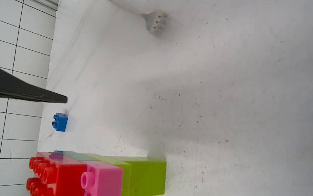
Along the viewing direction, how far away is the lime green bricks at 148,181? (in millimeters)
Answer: 186 millimeters, roughly.
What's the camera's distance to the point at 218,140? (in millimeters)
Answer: I'd estimate 170 millimeters.
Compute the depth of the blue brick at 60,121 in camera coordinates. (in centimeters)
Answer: It's about 42.6 centimeters away.
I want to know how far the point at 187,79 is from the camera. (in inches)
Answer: Close to 8.1 inches.
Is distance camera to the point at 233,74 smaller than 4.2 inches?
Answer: no
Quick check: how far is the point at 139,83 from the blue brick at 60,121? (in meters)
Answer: It's about 0.261 meters.
